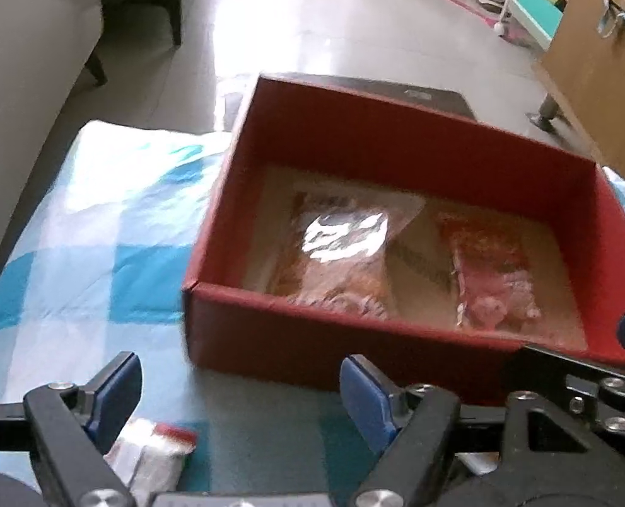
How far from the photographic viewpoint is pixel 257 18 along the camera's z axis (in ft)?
3.478

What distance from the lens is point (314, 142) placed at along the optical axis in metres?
0.332

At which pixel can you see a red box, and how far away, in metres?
[231,320], 0.195 metres

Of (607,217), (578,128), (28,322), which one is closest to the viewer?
(28,322)

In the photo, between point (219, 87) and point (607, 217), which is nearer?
point (607, 217)

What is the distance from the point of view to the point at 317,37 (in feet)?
3.428

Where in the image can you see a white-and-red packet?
[151,453]

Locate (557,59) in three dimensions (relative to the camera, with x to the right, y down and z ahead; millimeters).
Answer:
(534, -401, 836)

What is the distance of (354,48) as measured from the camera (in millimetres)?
1043

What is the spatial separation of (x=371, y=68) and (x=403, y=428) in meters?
1.021

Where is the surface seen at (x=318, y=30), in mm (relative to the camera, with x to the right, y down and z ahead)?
(29, -550, 1072)

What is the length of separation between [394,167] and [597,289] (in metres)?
0.184

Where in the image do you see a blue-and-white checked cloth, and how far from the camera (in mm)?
(98,251), 268 mm

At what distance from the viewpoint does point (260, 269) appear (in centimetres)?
28.0

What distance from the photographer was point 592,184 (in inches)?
13.05

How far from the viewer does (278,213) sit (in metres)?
0.313

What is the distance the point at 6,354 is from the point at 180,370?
0.334 feet

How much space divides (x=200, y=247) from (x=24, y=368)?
0.124 m

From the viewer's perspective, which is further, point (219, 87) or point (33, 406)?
point (219, 87)

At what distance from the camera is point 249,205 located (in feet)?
1.001
